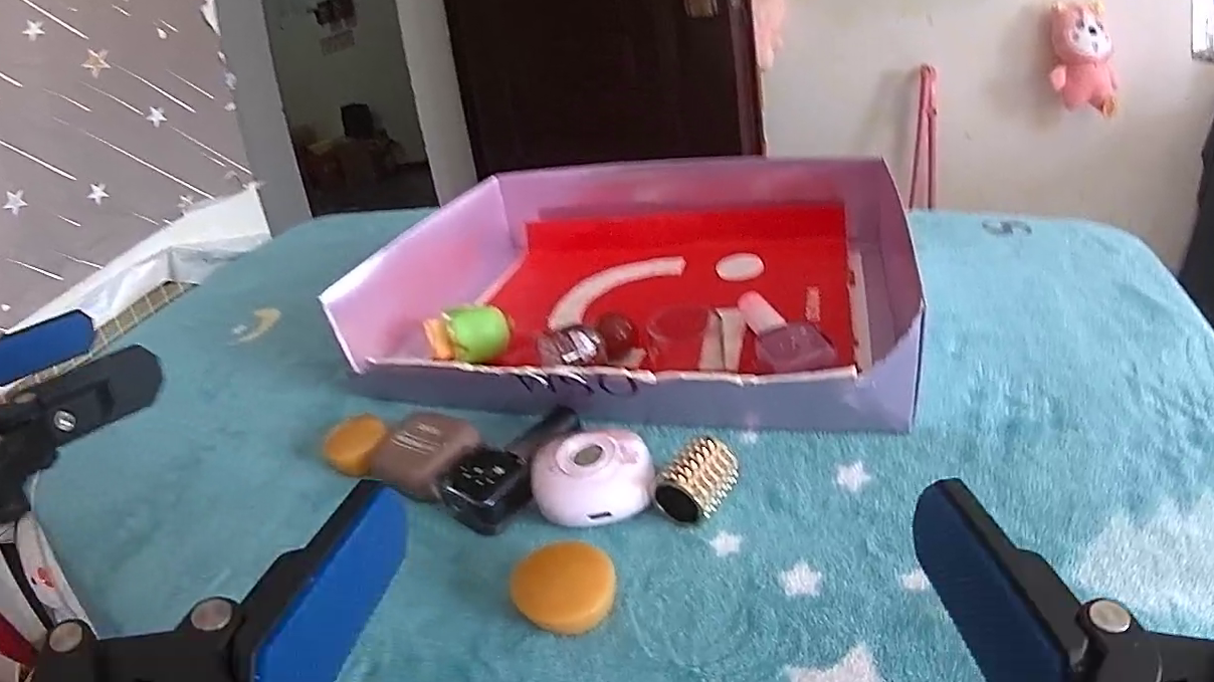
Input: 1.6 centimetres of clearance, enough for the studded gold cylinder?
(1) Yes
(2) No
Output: 2
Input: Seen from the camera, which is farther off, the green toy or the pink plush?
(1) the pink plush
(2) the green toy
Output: 1
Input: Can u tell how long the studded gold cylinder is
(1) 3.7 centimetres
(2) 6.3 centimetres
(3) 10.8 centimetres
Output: 1
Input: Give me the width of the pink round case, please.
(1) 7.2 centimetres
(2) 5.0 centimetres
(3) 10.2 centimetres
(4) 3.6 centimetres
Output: 2
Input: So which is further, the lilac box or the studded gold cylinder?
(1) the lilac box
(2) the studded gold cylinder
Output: 1
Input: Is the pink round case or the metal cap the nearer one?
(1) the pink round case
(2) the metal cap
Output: 1
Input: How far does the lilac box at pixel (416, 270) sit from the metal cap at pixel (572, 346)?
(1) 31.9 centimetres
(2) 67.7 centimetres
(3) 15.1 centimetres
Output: 3
